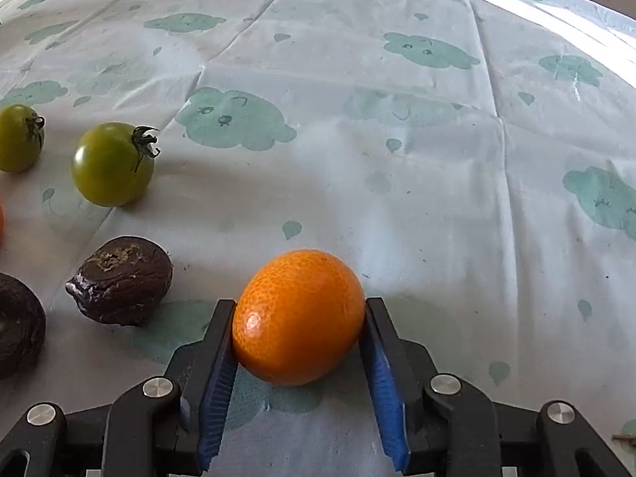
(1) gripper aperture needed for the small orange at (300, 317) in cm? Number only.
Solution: 3.2
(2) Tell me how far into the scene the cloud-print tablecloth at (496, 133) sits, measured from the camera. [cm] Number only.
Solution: 18.7
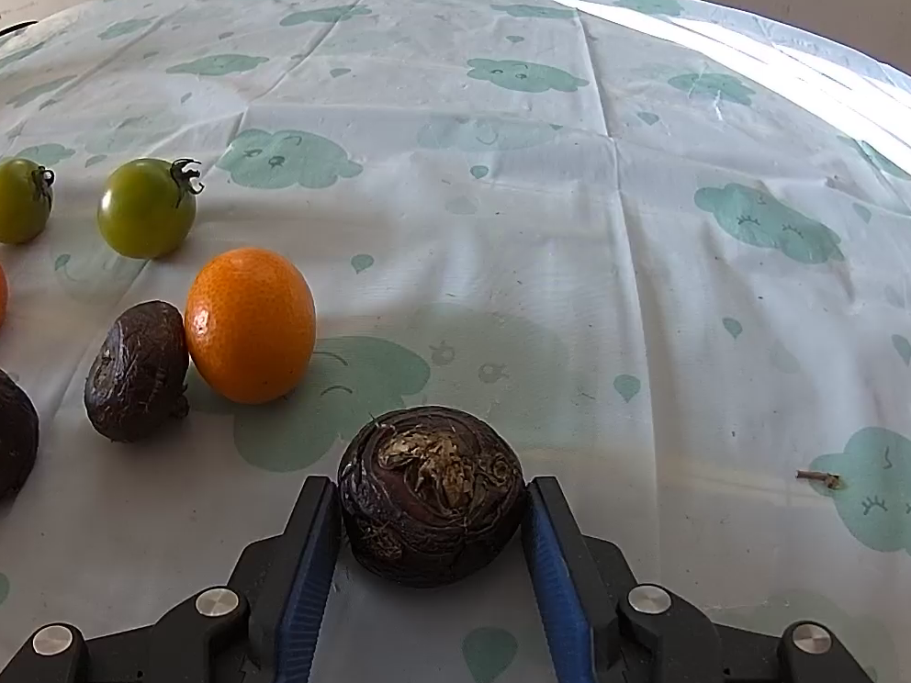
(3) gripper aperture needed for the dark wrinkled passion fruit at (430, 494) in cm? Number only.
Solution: 3.8
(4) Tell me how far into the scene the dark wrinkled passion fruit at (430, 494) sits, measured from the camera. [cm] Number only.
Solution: 10.5
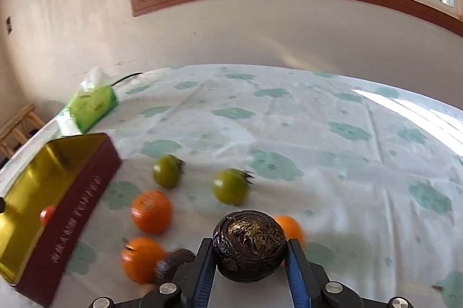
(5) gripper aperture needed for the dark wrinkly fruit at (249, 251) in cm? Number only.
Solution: 3.7
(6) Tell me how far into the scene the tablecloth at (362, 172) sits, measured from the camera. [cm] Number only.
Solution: 25.2
